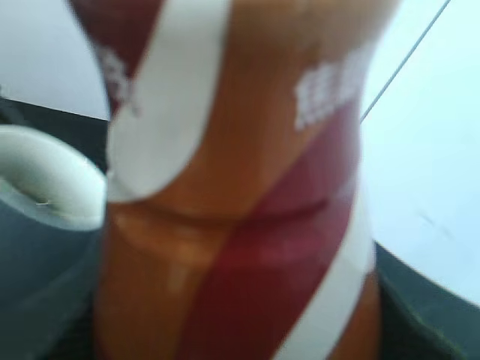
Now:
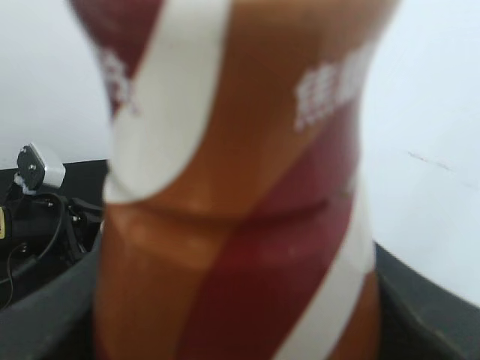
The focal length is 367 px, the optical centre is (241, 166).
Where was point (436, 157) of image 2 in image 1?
[440, 224]
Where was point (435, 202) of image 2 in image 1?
[425, 266]
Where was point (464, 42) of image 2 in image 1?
out of view
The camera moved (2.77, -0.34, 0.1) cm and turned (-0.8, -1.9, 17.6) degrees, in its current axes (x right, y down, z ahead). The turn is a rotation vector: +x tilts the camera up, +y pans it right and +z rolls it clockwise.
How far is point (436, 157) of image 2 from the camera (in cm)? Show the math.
In image 1: (440, 224)
Lens distortion: small
With the camera's turn undone = (440, 224) rotated by (0.8, 1.9, -17.6) degrees = (463, 154)
Shift in x = 463 - 436 = 27 px
Pixels from centre = 463 - 241 = 222 px
Depth = (focal length * move right - pixels from centre * move ahead) / shift = (367 * 2.77 - 222 * 0.1) / 27 = (1016.59 - 22.2) / 27 = 994.39 / 27 = 36.8 cm
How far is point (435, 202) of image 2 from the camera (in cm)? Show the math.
In image 1: (425, 266)
Lens distortion: small
With the camera's turn undone = (425, 266) rotated by (0.8, 1.9, -17.6) degrees = (461, 199)
Shift in x = 461 - 435 = 26 px
Pixels from centre = 461 - 241 = 220 px
Depth = (focal length * move right - pixels from centre * move ahead) / shift = (367 * 2.77 - 220 * 0.1) / 26 = (1016.59 - 22) / 26 = 994.59 / 26 = 38.3 cm
